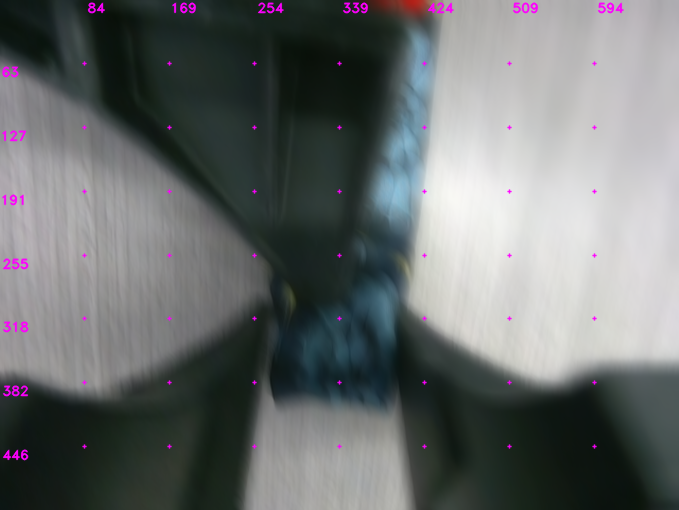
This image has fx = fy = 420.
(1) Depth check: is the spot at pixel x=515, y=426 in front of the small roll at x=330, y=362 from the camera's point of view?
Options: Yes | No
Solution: Yes
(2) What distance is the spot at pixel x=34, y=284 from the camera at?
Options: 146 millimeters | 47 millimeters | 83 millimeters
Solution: 146 millimeters
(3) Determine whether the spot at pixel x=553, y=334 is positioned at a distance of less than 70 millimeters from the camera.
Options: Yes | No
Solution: No
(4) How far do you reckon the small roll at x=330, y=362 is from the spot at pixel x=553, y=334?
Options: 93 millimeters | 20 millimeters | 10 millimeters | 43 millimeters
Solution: 93 millimeters
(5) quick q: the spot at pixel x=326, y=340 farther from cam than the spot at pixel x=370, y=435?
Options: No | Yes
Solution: No
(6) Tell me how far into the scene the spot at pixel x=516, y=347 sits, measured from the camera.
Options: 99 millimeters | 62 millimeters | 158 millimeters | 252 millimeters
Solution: 158 millimeters
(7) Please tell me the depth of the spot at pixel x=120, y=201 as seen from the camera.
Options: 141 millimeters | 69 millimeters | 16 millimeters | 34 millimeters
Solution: 141 millimeters
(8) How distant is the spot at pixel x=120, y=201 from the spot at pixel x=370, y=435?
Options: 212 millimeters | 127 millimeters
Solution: 127 millimeters
